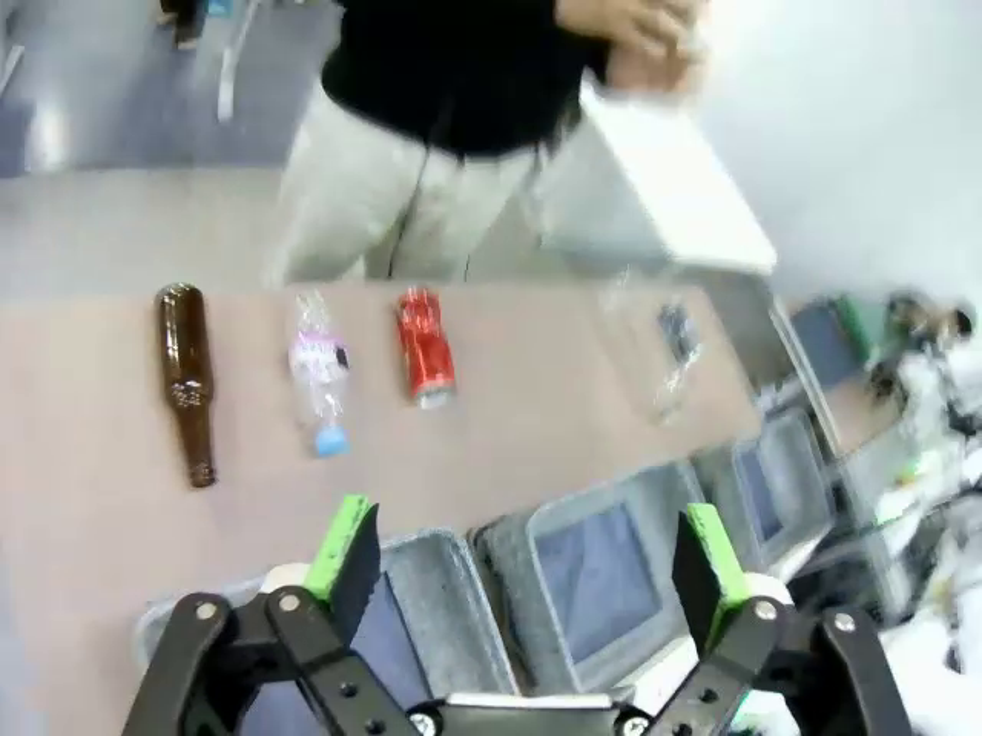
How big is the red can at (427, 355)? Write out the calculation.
True size: about 14.0 cm
Opposite edges: (415, 287), (436, 404)
Size in pixels = sqrt((436 - 415)^2 + (404 - 287)^2) = 119 px
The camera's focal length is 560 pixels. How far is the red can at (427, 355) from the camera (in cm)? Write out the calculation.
Depth = focal length * true size / size in pixels = 560 * 14.0 / 119 = 65.9 cm
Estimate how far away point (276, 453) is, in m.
0.520
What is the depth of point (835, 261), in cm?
298.9
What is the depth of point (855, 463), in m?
1.606
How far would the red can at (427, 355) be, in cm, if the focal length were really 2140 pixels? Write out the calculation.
Depth = focal length * true size / size in pixels = 2140 * 14.0 / 119 = 251.8 cm
